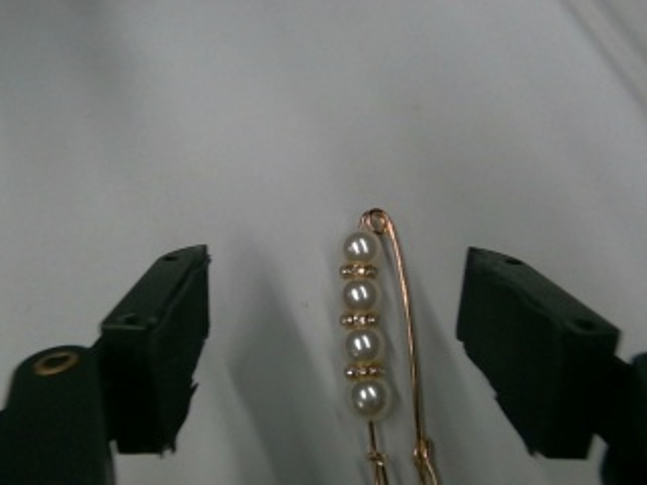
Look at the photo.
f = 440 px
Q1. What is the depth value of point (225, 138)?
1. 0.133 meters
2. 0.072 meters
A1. 1

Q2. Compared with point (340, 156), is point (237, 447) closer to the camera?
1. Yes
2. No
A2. 1

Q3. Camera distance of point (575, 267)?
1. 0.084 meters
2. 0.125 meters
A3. 2

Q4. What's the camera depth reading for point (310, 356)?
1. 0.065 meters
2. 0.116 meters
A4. 2

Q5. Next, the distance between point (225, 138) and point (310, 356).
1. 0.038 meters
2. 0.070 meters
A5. 2

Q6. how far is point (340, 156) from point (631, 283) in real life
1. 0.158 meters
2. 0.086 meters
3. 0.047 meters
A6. 2

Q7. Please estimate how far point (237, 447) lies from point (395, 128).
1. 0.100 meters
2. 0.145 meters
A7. 1

